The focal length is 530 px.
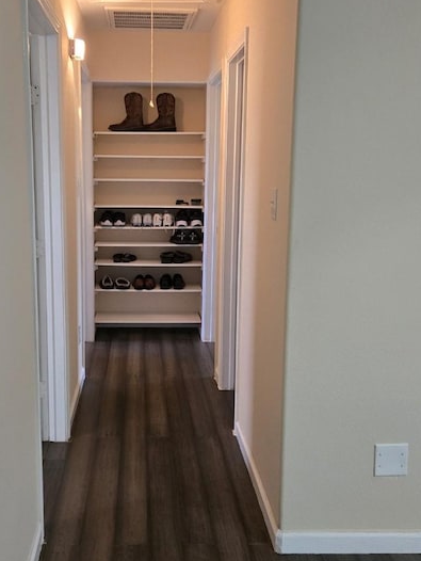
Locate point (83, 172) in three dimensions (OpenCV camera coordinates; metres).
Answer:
(-1.00, -0.85, 4.09)

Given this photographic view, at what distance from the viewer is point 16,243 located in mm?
1684

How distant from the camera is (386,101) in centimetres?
192

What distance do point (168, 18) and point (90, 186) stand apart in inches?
57.9

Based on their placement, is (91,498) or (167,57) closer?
(91,498)

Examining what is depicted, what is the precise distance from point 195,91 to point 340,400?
11.6 feet

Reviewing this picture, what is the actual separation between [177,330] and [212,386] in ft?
4.39

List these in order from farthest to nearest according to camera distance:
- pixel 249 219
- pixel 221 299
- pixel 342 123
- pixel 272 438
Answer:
pixel 221 299, pixel 249 219, pixel 272 438, pixel 342 123

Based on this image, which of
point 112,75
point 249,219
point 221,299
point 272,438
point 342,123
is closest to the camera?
point 342,123

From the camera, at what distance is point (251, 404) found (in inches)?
108

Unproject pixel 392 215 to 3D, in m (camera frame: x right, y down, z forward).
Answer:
(0.65, -0.24, 1.99)

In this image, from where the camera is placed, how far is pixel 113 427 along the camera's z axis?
312 cm

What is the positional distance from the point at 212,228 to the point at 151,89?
4.49 feet

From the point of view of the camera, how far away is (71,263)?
328 cm

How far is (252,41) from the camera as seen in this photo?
263 centimetres

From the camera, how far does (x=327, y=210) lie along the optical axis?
1959 millimetres

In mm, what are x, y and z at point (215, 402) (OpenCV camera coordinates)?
(27, 794, 3546)

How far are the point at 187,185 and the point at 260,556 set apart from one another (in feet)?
11.2

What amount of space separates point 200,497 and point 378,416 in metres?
0.92

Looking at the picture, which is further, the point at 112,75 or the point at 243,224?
the point at 112,75

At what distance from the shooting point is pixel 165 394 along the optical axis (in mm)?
3621

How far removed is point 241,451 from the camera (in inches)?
115
